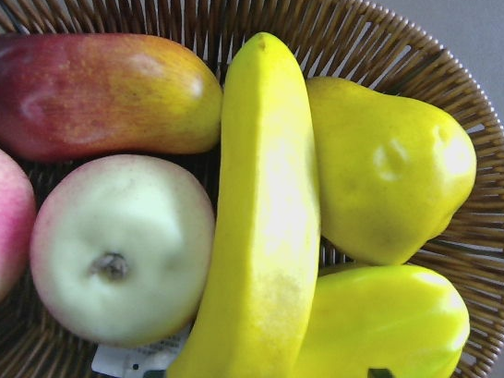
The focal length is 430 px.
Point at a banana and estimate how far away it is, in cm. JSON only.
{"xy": [250, 324], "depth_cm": 13.9}
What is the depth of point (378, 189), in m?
0.163
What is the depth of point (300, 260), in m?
0.145
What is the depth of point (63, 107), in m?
0.173
